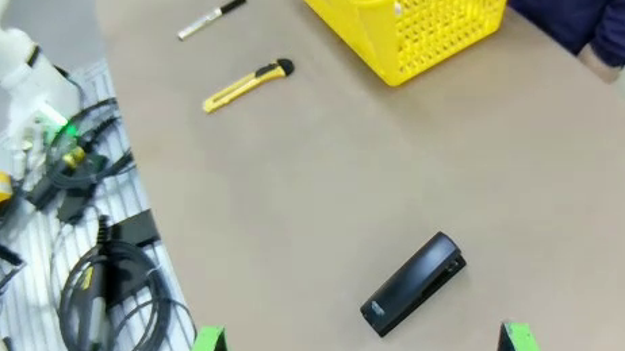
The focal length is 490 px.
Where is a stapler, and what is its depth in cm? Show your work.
Location: (414, 282)
Opposite edges: (369, 323), (456, 244)
Size in pixels = sqrt((456 - 369)^2 + (323 - 244)^2) = 118 px
Real size ≈ 11.3 cm
Depth = focal length * real size / size in pixels = 490 * 11.3 / 118 = 46.9 cm
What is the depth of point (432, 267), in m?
0.46
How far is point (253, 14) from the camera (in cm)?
79.6
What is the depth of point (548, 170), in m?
0.55
